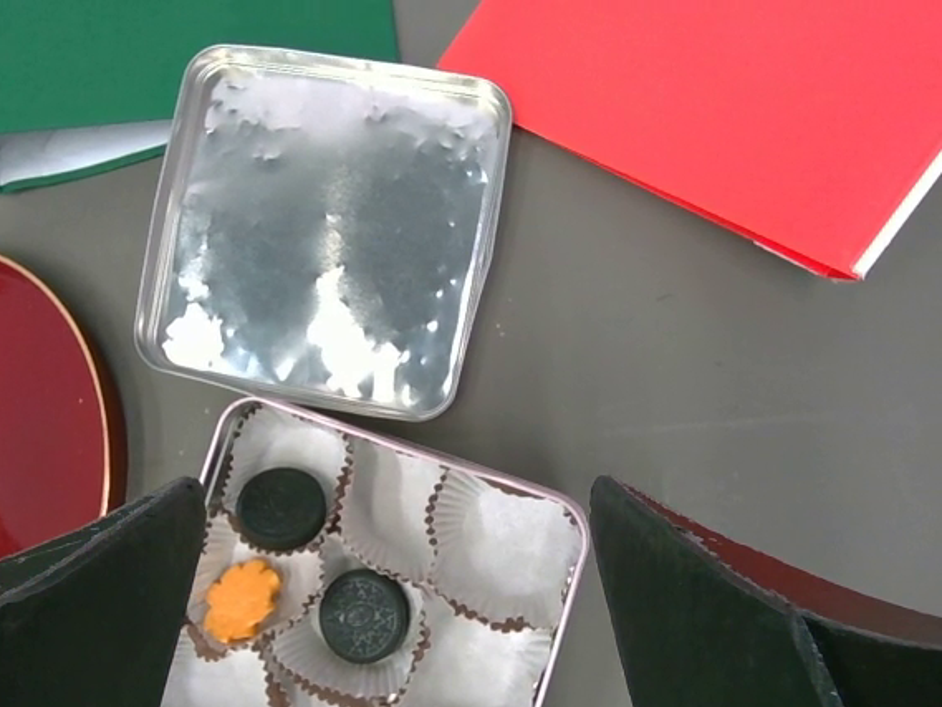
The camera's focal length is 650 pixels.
If a conveyor moved the orange flower located at [240, 600] sideways until it reached the gripper, would it carry the orange flower located at [240, 600] left or right in the camera image? Return JSON. -> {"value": "right"}
Would a sideways shift to the camera's left take the gripper toward or away from the orange flower located at [240, 600]? Return JSON. -> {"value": "toward"}
Turned upside down, would this picture show the tin lid located at [330, 199] on the gripper's left? Return JSON. -> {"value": "no"}
Would the tin lid located at [330, 199] survive a crop that discards everything to the left of the gripper? Return JSON. -> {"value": "no"}
